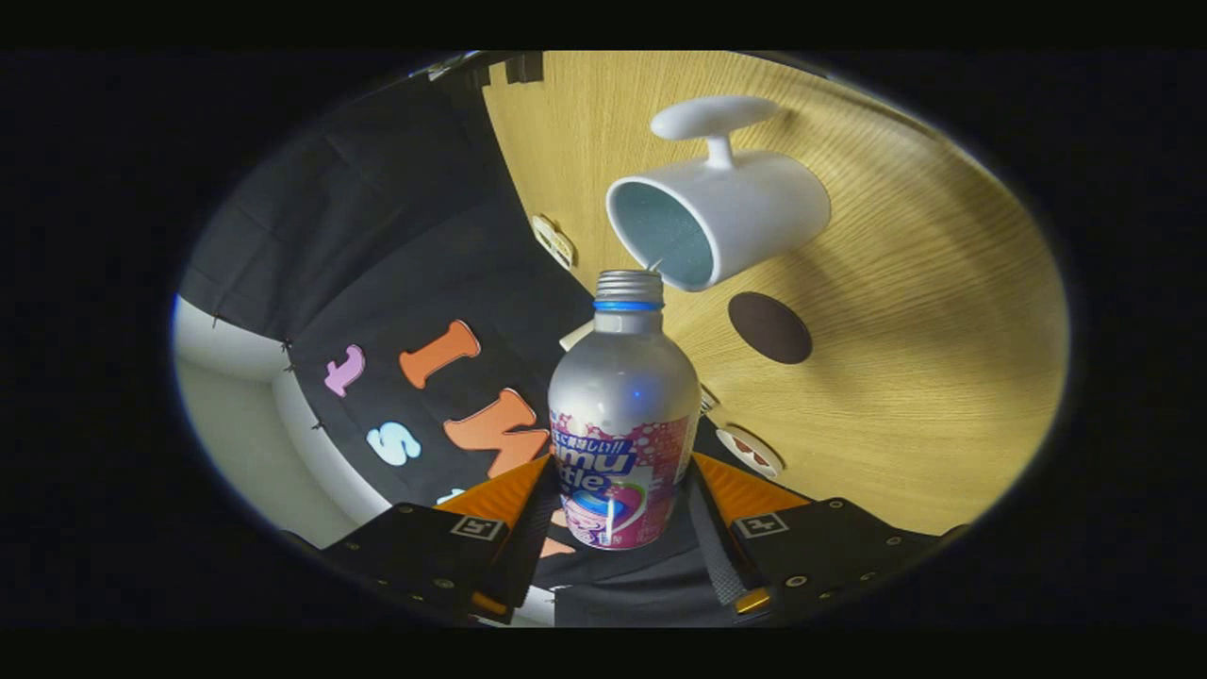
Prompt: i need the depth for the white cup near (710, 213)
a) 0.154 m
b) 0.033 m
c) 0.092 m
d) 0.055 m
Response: c

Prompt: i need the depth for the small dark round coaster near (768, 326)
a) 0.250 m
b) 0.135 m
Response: a

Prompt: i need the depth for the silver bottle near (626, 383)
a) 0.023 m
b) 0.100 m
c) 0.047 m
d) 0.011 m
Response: b

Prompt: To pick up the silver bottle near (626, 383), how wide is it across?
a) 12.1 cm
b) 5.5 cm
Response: b

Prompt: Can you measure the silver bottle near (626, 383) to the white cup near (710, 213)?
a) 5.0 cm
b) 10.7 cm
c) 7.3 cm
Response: c

